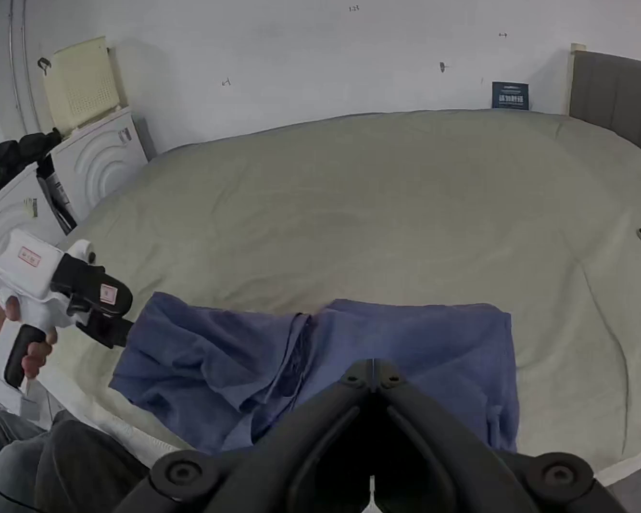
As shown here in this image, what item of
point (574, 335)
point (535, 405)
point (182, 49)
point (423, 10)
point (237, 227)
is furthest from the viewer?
point (182, 49)

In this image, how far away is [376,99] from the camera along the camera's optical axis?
3.344 ft

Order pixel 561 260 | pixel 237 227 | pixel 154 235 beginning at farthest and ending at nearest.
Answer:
pixel 154 235 > pixel 237 227 > pixel 561 260

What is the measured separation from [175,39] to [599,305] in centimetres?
175.3

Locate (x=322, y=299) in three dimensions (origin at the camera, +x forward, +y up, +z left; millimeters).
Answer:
(307, -48, -2)

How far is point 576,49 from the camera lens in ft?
1.74

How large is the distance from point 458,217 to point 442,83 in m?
0.90

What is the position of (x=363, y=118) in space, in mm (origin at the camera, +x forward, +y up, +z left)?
(977, 544, -152)

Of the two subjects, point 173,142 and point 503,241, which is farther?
point 173,142

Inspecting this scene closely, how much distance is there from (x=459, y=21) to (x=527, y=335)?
46.20 inches

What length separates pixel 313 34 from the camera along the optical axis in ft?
2.93

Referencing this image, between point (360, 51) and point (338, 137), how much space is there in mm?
497

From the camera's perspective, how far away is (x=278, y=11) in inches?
33.35

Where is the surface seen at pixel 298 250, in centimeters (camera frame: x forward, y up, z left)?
(38.3, 0.8, 3.0)

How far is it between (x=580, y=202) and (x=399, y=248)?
0.34 meters

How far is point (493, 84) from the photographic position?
833 millimetres

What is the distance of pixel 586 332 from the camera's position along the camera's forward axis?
177 mm

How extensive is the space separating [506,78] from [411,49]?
0.43m

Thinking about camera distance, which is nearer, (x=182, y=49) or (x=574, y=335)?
(x=574, y=335)

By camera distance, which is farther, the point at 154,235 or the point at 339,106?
the point at 339,106

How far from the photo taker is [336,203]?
1.494ft

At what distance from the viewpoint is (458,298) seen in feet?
0.86

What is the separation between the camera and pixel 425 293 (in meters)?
0.28
